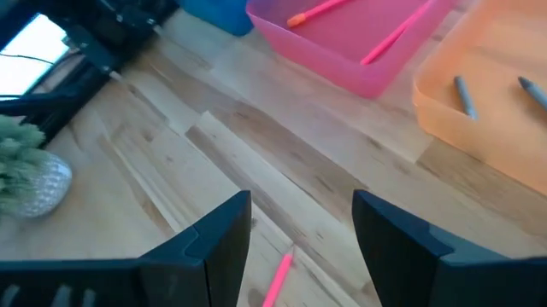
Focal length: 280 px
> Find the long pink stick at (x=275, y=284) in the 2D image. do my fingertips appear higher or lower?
higher
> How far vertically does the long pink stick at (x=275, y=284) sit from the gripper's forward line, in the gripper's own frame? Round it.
down 6 inches
